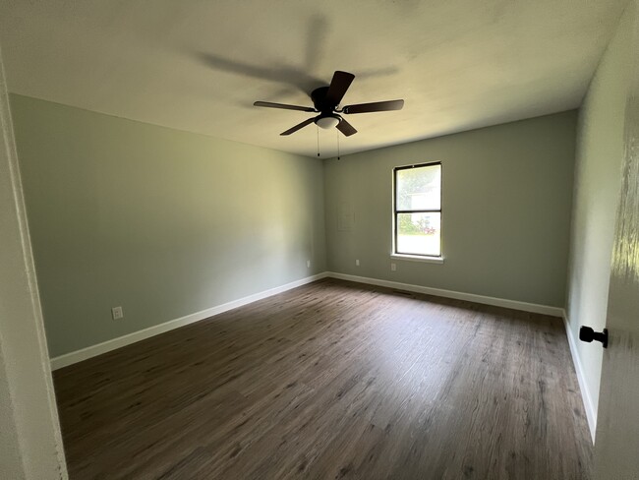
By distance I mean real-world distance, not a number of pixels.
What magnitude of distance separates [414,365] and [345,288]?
7.94ft

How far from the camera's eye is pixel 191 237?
3.49 metres

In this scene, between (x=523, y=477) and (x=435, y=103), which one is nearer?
(x=523, y=477)

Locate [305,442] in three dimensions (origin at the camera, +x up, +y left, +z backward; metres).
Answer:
(-1.24, 0.09, -1.67)

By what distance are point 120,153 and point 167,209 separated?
0.72 metres

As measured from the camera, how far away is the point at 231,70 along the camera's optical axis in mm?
2021

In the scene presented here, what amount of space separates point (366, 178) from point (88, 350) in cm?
439

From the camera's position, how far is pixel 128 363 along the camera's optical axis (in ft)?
8.52

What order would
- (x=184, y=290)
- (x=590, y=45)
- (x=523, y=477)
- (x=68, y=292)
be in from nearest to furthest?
1. (x=523, y=477)
2. (x=590, y=45)
3. (x=68, y=292)
4. (x=184, y=290)

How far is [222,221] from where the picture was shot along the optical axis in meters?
3.82

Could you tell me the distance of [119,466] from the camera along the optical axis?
156 cm

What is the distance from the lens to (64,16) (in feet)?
4.74

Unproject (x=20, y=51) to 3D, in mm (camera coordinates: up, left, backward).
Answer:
(1178, 1874, -1696)

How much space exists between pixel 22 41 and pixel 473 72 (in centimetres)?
303

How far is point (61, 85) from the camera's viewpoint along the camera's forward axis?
84.0 inches

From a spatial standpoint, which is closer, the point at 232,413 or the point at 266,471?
the point at 266,471

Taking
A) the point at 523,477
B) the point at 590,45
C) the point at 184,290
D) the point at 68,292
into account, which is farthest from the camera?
the point at 184,290

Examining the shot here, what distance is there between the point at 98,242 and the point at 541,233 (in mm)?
4999

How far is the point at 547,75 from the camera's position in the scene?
222 cm

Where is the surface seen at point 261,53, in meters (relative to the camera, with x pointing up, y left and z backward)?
(1.26, 0.40, -1.84)

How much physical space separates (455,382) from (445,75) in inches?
96.9

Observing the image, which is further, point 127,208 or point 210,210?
point 210,210

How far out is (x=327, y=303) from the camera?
4.05 meters
